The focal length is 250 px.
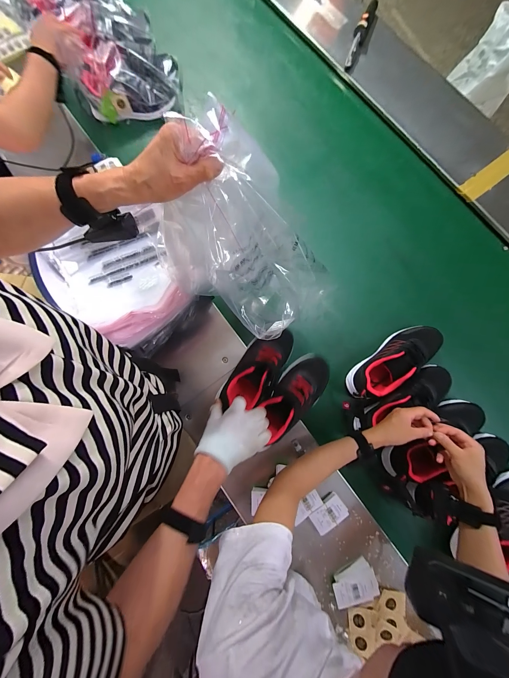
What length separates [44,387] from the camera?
0.218 meters

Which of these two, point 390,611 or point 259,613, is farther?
point 390,611

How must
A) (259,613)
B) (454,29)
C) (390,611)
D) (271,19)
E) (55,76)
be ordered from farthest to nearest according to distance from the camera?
(454,29)
(271,19)
(55,76)
(390,611)
(259,613)

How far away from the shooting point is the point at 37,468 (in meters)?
0.176

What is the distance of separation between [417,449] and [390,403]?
0.378ft

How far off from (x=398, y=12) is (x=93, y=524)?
9.009 ft

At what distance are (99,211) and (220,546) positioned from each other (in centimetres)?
53.0

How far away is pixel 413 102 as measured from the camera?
0.768 meters

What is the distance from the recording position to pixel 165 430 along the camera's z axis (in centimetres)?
41.9

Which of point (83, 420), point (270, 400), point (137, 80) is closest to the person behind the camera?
point (83, 420)

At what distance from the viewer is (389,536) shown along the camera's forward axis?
580 mm

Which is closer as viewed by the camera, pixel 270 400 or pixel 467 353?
pixel 270 400

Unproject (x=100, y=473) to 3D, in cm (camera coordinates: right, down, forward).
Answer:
(-13.3, 11.6, 21.9)

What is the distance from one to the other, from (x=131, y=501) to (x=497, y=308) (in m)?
0.921

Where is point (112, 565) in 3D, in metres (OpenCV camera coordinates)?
(-0.220, 0.350, 0.391)

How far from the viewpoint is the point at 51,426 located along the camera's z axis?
201 mm

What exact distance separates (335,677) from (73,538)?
1.188 feet

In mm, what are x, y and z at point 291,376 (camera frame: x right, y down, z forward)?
(76, 77, 522)

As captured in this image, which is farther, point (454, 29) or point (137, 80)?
point (454, 29)

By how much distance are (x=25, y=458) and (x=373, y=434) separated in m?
0.532

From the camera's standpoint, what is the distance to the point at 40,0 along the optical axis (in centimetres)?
74.4

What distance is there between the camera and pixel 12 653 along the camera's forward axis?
0.474 feet

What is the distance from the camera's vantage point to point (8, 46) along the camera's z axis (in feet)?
2.585
